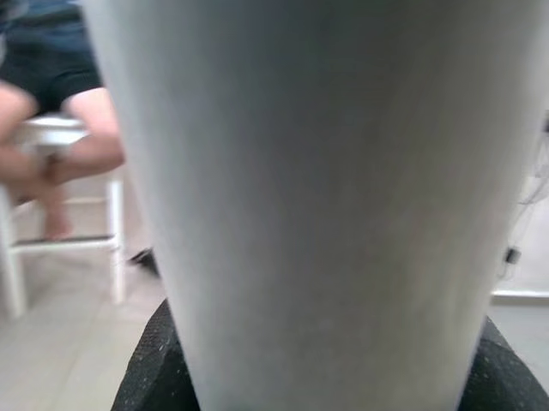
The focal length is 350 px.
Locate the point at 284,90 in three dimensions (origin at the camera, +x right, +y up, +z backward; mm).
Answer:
(1, 15, -44)

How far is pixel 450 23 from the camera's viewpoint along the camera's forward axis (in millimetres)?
41

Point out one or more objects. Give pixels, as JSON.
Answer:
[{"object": "person", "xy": [60, 128]}]

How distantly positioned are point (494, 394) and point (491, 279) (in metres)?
0.020

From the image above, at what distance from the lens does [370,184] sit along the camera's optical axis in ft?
0.155

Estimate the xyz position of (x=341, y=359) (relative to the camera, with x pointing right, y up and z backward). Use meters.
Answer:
(0.012, -0.027, -0.062)

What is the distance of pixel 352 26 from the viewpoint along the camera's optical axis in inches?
1.60

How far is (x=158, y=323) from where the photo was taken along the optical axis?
0.230ft

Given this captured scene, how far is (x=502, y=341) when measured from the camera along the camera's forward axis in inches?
2.66

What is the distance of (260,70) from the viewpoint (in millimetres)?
44

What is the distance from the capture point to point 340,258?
2.05 inches

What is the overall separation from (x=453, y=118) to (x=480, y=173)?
10 mm

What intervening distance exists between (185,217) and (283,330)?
2.6 centimetres

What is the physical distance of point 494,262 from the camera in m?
0.062

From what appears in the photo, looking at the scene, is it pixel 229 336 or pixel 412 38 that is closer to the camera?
pixel 412 38

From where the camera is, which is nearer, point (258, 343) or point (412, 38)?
point (412, 38)
